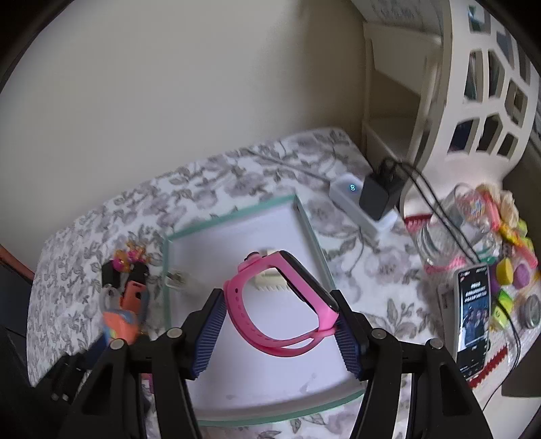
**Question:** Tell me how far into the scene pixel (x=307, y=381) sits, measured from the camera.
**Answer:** Approx. 20.8 centimetres

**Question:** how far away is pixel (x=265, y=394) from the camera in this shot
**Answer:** Approx. 20.6 centimetres

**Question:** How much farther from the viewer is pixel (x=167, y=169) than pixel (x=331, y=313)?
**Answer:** Approx. 38.3 centimetres

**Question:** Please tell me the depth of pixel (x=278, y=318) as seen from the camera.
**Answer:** Approx. 25.6 centimetres

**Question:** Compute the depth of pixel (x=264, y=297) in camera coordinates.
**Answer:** Approx. 27.3 centimetres

